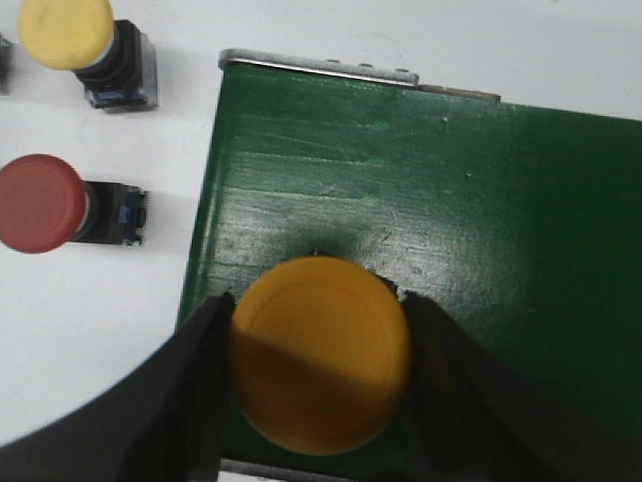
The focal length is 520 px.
I need to know: is the spot at (483,57) over 20 centimetres from the camera? -> yep
Along the viewing direction, how far away is the spot at (345,46)? No need to be exact. Spell it out. -> twenty-seven centimetres
Find the depth of the spot at (180,397). No need to be exact. Spell it out. -> eight centimetres
What's the spatial distance between the spot at (483,57) and the spot at (98,61)? No need to be exact. Spell it out. -> nineteen centimetres
